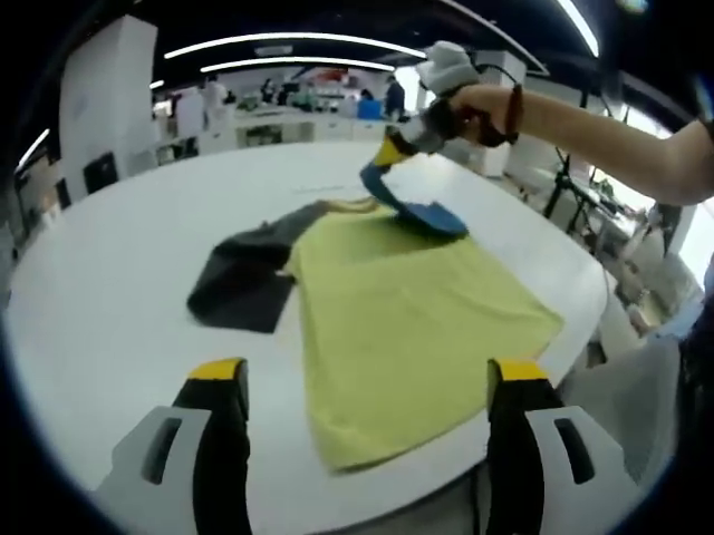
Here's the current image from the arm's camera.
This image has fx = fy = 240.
> Estimate the distance between the camera and the surface at column 184, row 359. Measure in centimeters. Leave out the unit.
17.6
> Depth of the surface at column 349, row 371 from the viewer (centimeters)? Leave out the unit.
20.3
> What distance separates the surface at column 210, row 379 from the camera (centimeters)? Leave out the unit.
7.7
> For this photo, is the surface at column 224, row 349 or the surface at column 404, row 65 closer to the camera?
surface at column 224, row 349
> What depth does the camera see the surface at column 488, row 273 at (centimeters)? Leave out the unit.
34.2
> Not the pixel distance, the real one: how far is the surface at column 165, row 214 from the surface at column 224, row 349 (centimeters)? Leave out the unit.
42.2
> From where this photo was taken, how far away is the surface at column 165, row 214 (centimeters)? Leave out the unit.
39.0
